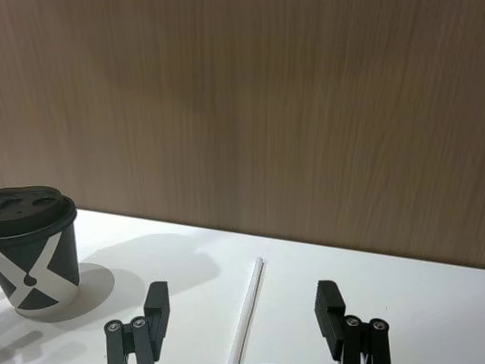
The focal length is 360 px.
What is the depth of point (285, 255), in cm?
42.0
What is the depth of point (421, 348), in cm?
29.7
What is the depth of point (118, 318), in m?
0.333
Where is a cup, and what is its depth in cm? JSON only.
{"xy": [20, 227], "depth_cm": 28.6}
